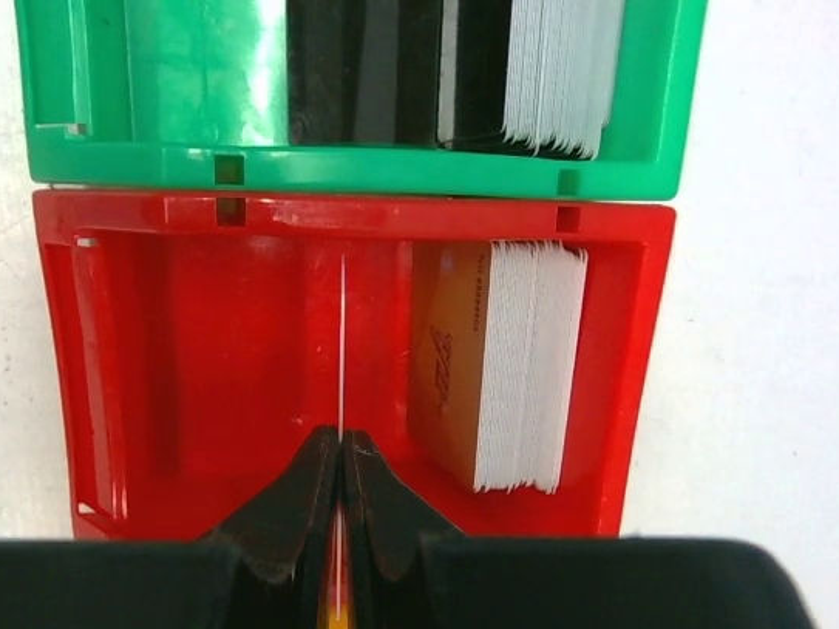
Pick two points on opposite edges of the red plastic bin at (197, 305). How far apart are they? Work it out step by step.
Actual size ≈ 17.9 cm
Edges: (60, 363), (644, 377)
Size in pixels = √((644 − 60)² + (377 − 363)²) = 584 px
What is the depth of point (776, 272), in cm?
27.6
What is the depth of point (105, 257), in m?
0.174
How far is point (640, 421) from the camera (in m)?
0.284
